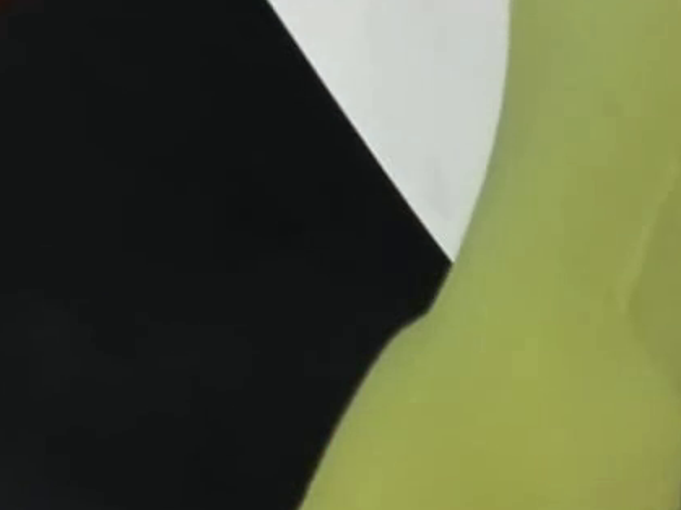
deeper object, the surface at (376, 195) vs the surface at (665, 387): The surface at (376, 195)
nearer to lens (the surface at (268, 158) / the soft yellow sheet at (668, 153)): The soft yellow sheet at (668, 153)
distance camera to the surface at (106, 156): 75.2 centimeters
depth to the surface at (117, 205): 76.7 centimeters
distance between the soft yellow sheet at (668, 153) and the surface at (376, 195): 58.0 centimeters
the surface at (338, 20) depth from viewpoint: 41.9 centimeters
